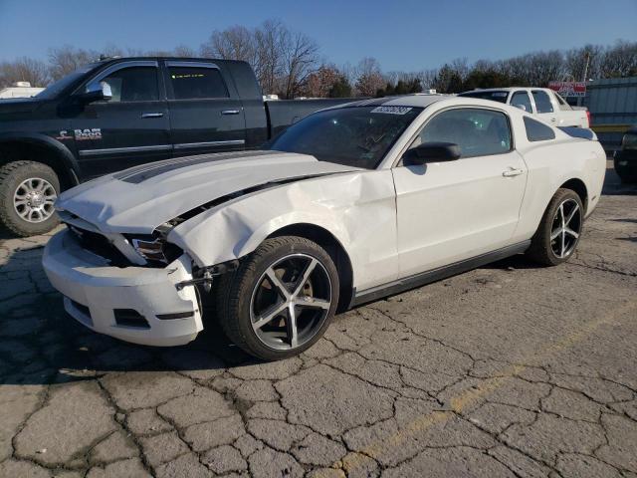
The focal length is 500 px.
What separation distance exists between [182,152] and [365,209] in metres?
3.88

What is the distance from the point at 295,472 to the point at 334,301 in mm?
1165

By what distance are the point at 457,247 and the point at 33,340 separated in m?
3.00

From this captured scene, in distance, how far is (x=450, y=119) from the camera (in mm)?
3783

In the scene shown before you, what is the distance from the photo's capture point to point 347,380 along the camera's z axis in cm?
275

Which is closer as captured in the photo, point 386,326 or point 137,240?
point 137,240

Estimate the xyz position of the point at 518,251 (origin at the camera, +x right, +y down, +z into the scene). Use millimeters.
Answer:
(1736, 108, 4320)

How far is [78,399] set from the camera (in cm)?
260

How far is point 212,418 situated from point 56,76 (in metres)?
54.6

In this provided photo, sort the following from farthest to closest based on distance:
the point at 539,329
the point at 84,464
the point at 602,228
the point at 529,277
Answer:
the point at 602,228 > the point at 529,277 > the point at 539,329 > the point at 84,464

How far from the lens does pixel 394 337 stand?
3273mm

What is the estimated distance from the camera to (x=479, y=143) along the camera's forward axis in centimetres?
396

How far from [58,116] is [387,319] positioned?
4535mm

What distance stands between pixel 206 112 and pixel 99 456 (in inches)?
198

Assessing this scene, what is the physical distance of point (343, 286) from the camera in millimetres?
3191

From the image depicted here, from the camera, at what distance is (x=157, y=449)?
2219 millimetres

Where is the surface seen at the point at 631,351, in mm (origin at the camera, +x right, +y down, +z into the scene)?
(1924, 688, 3053)

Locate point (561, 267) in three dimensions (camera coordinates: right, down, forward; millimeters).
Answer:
(2294, 267, 4680)

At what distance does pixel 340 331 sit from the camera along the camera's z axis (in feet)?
11.1

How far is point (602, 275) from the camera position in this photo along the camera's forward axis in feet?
14.6

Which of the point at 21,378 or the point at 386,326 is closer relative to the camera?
the point at 21,378

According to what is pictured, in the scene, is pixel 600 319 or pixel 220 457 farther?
pixel 600 319

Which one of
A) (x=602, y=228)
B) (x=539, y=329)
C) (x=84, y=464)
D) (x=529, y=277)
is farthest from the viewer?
(x=602, y=228)
